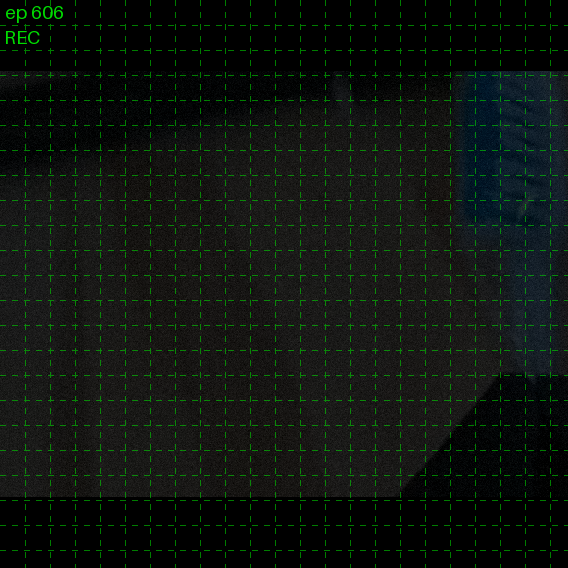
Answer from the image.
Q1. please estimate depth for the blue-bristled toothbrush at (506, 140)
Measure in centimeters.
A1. 11.6 centimeters.

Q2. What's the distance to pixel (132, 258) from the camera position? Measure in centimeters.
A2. 45.1 centimeters.

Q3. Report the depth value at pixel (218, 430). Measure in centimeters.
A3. 36.4 centimeters.

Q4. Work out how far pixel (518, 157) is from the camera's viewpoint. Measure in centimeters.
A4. 11.6 centimeters.

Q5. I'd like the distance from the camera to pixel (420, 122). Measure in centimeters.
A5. 49.0 centimeters.

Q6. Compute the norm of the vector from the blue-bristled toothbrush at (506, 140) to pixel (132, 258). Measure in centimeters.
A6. 35.2 centimeters.

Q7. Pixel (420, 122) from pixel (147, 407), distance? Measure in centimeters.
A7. 23.4 centimeters.

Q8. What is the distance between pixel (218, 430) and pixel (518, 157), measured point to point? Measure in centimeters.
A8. 26.8 centimeters.

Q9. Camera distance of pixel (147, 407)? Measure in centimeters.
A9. 38.1 centimeters.

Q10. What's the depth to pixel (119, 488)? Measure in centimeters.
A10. 35.4 centimeters.

